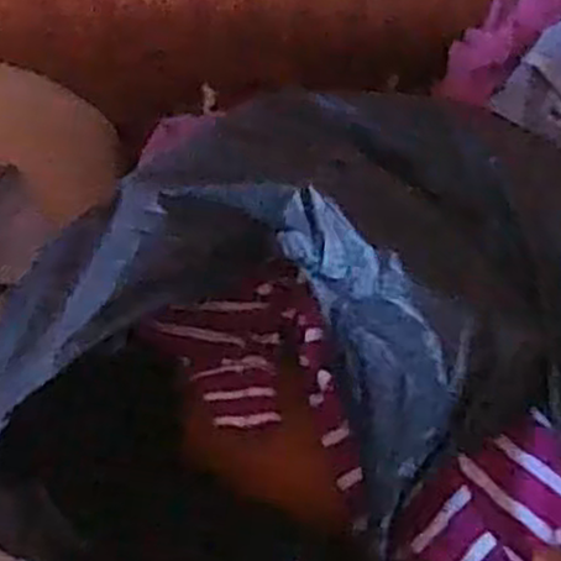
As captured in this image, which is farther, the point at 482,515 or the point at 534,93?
the point at 534,93

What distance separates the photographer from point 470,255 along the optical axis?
1.724 feet

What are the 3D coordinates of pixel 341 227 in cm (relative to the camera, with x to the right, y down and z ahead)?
(3.2, -2.9, 49.3)

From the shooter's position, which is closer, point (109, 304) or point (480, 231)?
point (109, 304)

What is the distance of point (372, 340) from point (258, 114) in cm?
16.1

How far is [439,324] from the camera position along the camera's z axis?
1.580 ft

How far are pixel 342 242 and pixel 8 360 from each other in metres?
0.19

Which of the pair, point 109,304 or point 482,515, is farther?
point 482,515

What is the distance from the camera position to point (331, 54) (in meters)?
0.81

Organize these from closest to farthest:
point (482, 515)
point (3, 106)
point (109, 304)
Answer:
point (109, 304), point (482, 515), point (3, 106)

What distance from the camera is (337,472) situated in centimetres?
54.7

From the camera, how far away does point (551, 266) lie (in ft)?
1.74

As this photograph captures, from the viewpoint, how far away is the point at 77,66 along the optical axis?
2.363 ft

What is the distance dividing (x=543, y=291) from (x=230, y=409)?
0.18 meters

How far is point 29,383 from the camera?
447 mm

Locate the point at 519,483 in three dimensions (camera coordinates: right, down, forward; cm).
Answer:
(12.8, 10.8, 52.6)

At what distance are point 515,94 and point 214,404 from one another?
40.2 centimetres

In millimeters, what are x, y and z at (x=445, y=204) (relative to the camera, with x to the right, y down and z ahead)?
(97, -46, 549)

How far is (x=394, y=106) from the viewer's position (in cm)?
59.6

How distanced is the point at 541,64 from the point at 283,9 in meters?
0.22

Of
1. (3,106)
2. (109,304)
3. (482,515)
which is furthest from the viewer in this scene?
(3,106)

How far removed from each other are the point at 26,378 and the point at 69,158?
341 millimetres

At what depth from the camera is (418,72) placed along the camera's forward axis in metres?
0.84
